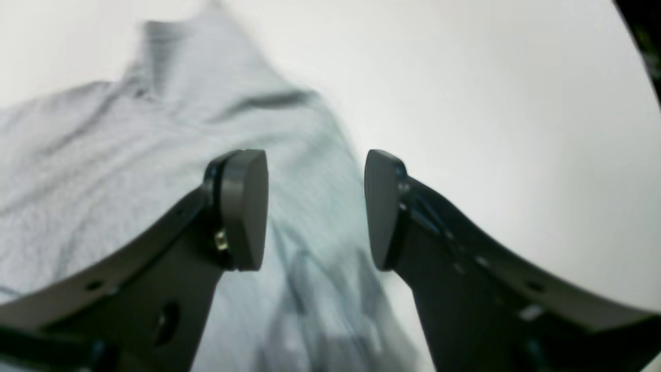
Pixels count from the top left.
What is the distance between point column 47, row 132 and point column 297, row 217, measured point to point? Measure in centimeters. 28.4 centimeters
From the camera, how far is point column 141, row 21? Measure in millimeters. 329 millimeters
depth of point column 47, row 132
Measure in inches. 11.6 inches
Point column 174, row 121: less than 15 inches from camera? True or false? True
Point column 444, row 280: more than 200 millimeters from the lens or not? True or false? False
